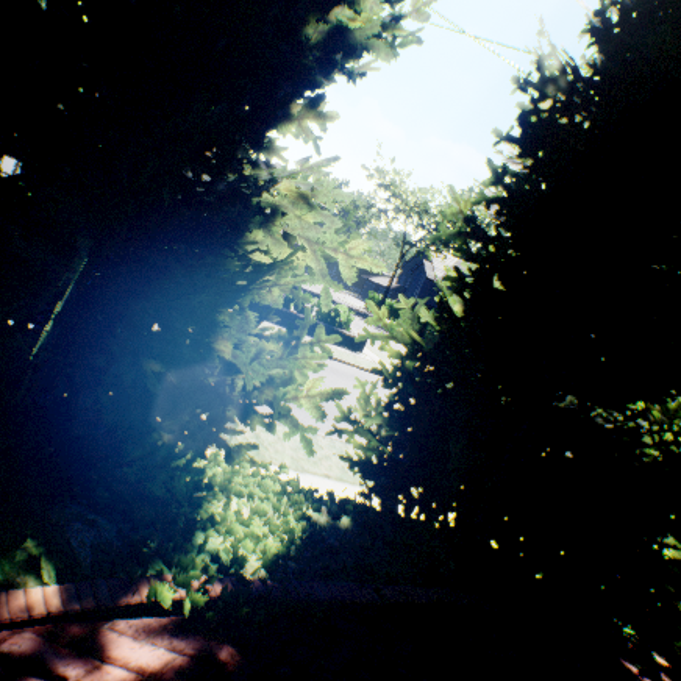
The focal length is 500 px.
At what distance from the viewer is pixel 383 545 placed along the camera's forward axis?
16.8ft

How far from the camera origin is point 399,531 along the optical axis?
549cm

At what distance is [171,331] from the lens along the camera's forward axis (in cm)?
310

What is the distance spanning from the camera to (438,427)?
568 cm

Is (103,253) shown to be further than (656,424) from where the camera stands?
No

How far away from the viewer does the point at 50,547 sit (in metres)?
2.86

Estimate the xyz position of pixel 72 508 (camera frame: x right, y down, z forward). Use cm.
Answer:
(-174, 106, 328)

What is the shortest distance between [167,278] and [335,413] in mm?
10887

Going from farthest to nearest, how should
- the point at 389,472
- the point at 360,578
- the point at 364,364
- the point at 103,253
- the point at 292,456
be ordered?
the point at 364,364
the point at 292,456
the point at 389,472
the point at 360,578
the point at 103,253

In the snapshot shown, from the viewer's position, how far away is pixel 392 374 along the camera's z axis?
5544mm

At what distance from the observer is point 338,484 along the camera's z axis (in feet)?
30.6

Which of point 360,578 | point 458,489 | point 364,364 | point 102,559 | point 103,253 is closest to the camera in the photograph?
point 102,559

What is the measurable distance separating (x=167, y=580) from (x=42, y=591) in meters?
0.72

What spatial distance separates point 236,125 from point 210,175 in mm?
592

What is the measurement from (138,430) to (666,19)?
276 inches

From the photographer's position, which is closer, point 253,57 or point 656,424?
point 253,57

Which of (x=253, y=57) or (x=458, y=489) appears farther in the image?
(x=458, y=489)

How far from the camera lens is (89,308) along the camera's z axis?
10.3 feet

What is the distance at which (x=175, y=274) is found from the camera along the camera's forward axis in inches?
127

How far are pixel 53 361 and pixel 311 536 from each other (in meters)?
2.62

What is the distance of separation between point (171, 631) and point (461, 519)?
4.33 meters

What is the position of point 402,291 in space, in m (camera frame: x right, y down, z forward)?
(8.59, -7.44, 72.11)

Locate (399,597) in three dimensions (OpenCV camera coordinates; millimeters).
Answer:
(453, 2057, 4416)
